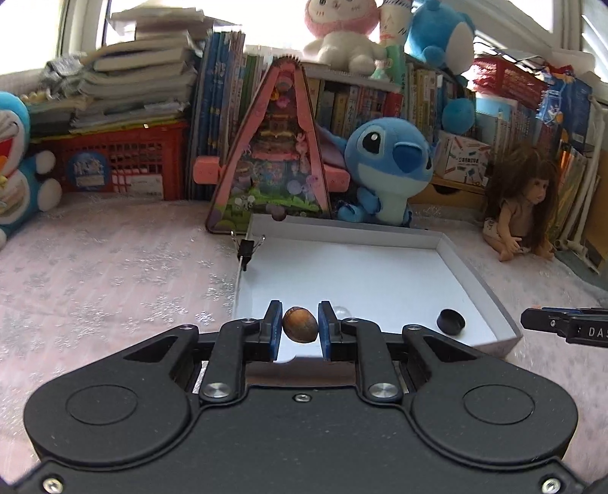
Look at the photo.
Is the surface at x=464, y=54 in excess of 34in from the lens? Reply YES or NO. NO.
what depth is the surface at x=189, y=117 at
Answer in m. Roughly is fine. About 0.41m.
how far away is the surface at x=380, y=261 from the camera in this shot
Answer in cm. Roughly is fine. It's about 38cm away.
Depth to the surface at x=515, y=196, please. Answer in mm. It's about 459mm away.
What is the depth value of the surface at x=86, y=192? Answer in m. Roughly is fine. It's roughly 0.41m from the lens.
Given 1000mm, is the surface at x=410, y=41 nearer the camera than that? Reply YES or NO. YES.
